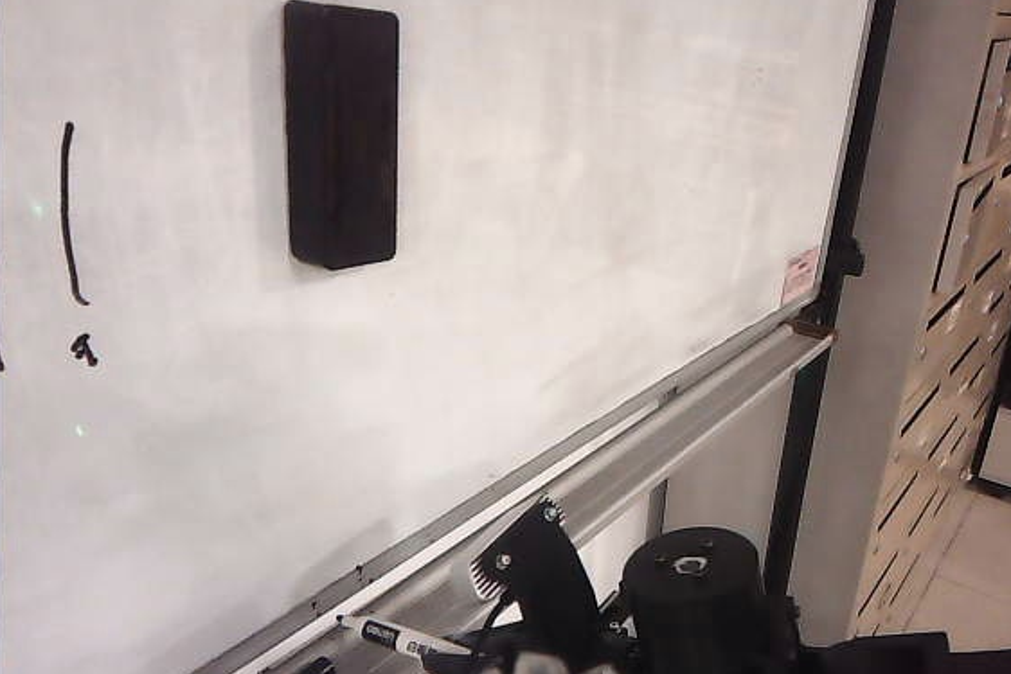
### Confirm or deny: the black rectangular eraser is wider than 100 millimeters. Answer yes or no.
no

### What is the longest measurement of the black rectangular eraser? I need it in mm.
around 123 millimeters

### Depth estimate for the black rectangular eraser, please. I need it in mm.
around 396 millimeters

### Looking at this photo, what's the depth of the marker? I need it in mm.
around 505 millimeters

